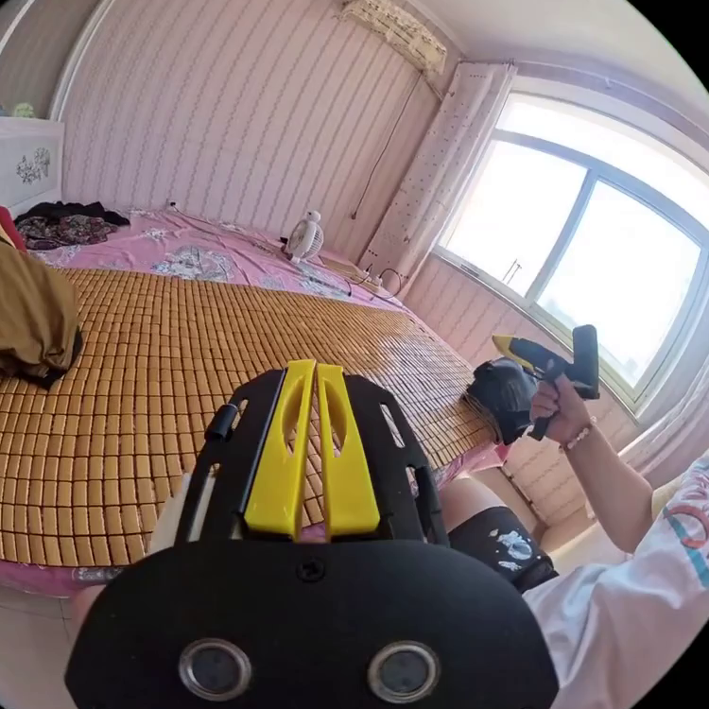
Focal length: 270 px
Euclidean distance the surface at 413,551 to the bamboo mat @ 176,352: 58 cm
the bamboo mat @ 176,352 distance from lens: 48 cm
depth of the small white fan @ 304,237: 131 cm
the surface at 539,305 vs the surface at 355,200 nearer: The surface at 539,305
depth at the surface at 269,204: 172 cm
farther from lens, the surface at 130,259 or the surface at 124,319: The surface at 130,259
the surface at 413,551 z distance from camera: 5 cm
